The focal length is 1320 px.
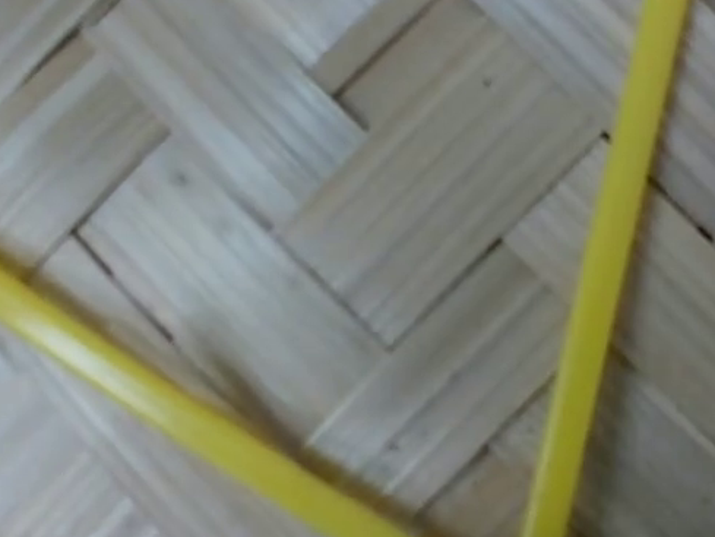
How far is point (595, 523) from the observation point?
134mm

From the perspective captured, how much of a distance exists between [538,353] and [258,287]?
0.102ft

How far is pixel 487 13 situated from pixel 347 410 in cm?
4.4

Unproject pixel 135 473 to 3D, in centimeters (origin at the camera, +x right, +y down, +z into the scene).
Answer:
(-2.4, 2.2, 14.7)

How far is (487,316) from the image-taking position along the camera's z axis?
0.137 m

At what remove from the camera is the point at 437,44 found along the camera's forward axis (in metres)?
0.140

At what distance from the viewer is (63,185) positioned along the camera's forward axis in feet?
0.490

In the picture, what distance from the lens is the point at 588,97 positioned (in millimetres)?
136

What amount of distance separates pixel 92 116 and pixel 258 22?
0.021 metres

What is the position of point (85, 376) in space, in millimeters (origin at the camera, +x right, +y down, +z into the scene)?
(-29, 12, 145)

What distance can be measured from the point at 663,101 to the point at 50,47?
67 millimetres

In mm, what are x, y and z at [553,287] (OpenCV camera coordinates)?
(20, 2, 136)

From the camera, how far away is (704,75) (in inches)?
5.27

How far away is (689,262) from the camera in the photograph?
0.133 meters

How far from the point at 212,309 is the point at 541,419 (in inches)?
1.47

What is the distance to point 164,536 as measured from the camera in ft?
0.479

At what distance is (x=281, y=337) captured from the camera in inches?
5.61
